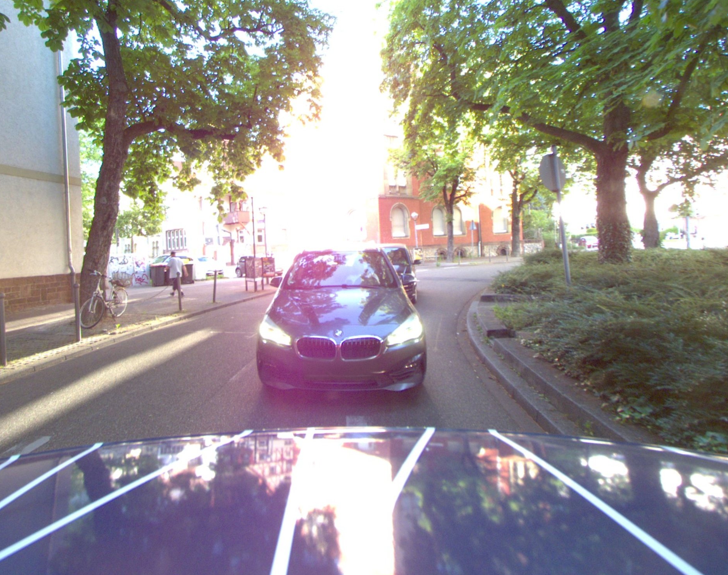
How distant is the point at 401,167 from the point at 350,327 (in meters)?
22.5

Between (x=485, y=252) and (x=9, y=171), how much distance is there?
105 ft

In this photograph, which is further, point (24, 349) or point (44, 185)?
point (44, 185)

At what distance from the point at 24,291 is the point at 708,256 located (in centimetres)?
1613

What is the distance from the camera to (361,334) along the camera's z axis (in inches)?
141

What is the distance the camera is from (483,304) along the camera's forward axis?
902 centimetres

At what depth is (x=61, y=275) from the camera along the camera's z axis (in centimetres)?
954

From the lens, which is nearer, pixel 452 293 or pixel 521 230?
pixel 452 293

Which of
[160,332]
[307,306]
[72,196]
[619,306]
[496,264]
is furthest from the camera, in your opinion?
[496,264]

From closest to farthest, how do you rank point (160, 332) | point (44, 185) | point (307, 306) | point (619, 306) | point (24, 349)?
point (307, 306), point (619, 306), point (24, 349), point (160, 332), point (44, 185)

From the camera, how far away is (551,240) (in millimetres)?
35853

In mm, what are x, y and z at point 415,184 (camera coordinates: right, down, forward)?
(3949, -8321, 28710)

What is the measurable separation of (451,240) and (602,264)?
16.1m

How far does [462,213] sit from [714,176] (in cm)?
1709

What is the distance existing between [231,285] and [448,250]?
664 inches

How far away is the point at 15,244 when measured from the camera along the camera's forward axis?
8286 millimetres

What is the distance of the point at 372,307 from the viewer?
401 centimetres

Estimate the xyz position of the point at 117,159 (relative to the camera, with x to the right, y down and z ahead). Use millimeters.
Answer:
(-5557, -2836, 7000)

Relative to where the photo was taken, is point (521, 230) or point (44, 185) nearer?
point (44, 185)

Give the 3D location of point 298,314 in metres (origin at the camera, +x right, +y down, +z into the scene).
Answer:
(-0.74, 0.29, 3.84)

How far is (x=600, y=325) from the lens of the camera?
142 inches

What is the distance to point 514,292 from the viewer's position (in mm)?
9174

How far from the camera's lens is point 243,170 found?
9.47 meters
